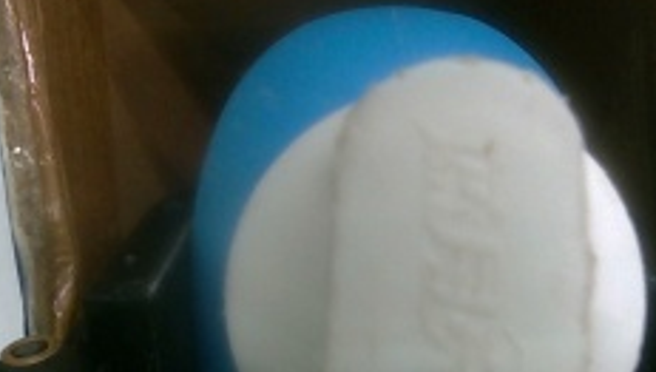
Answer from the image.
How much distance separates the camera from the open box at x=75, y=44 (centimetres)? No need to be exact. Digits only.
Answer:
10
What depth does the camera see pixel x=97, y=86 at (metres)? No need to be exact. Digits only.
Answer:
0.10
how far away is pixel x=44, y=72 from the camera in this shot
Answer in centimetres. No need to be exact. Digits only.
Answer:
9
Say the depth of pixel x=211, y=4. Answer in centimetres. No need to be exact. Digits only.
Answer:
15
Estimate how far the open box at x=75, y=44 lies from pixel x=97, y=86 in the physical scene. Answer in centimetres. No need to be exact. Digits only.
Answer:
1
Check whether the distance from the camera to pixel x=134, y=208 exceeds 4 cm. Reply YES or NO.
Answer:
YES
